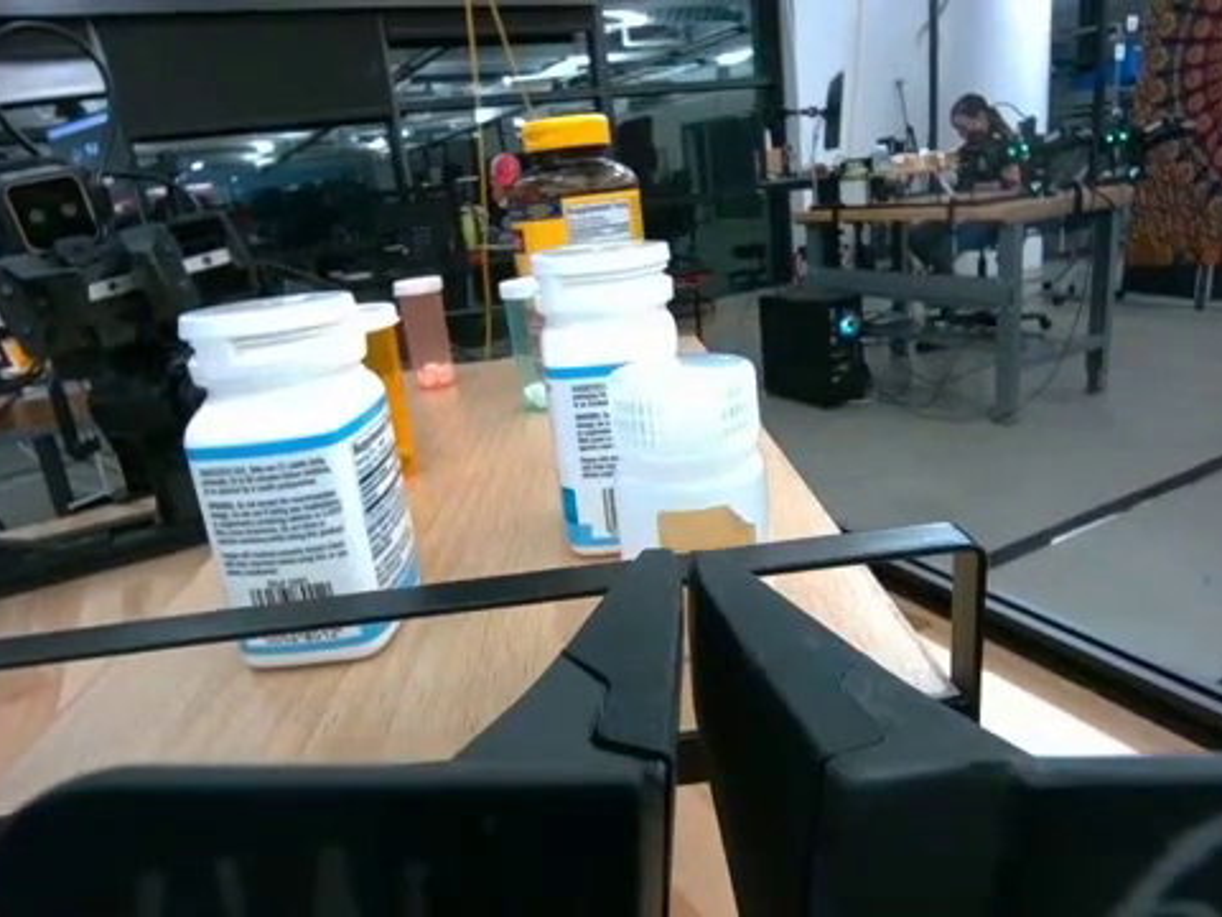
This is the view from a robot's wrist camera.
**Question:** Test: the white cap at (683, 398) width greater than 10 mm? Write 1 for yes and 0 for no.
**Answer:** 1

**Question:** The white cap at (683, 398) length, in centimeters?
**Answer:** 3.5 cm.

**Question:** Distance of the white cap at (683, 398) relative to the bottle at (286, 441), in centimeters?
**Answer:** 9.9 cm.

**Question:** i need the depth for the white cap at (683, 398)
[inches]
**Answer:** 7.5 in.

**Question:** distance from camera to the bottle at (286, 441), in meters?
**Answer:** 0.205 m.

